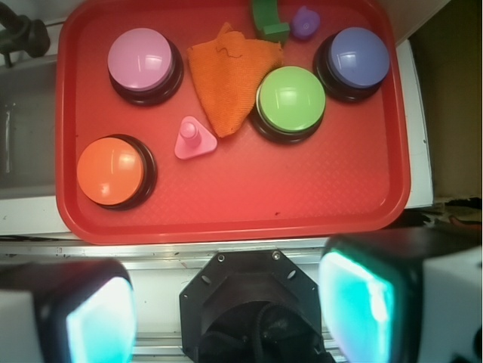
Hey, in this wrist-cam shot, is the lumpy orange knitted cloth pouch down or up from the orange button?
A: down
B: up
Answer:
B
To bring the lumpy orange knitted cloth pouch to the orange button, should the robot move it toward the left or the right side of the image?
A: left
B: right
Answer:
A
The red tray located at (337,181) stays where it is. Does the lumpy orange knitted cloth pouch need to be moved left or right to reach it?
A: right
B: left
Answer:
A
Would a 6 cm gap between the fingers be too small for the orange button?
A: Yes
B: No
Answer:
A
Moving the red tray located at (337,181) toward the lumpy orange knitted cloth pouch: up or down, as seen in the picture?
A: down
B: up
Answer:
B
